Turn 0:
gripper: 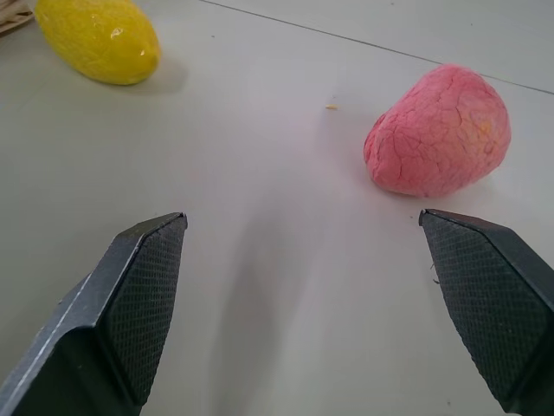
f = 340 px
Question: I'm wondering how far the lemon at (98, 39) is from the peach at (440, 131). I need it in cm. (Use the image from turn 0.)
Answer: Approximately 18.1 cm

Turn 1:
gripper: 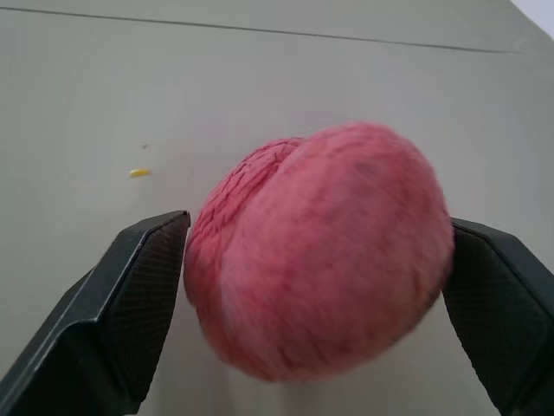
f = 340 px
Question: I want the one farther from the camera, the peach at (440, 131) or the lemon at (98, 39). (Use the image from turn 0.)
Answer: The lemon

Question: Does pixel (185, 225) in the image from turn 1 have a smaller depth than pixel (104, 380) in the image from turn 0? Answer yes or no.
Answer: No

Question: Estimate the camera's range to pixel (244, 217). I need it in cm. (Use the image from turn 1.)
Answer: Approximately 7.5 cm

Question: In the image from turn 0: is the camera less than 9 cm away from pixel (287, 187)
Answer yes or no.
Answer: No

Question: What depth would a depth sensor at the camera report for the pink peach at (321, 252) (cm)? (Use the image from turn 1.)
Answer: Approximately 6.4 cm

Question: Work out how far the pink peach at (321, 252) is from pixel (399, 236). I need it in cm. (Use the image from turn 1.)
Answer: Approximately 1.7 cm

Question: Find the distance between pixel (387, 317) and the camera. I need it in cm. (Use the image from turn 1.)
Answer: Approximately 6.7 cm

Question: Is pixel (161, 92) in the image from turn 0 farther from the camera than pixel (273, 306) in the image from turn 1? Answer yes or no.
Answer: Yes

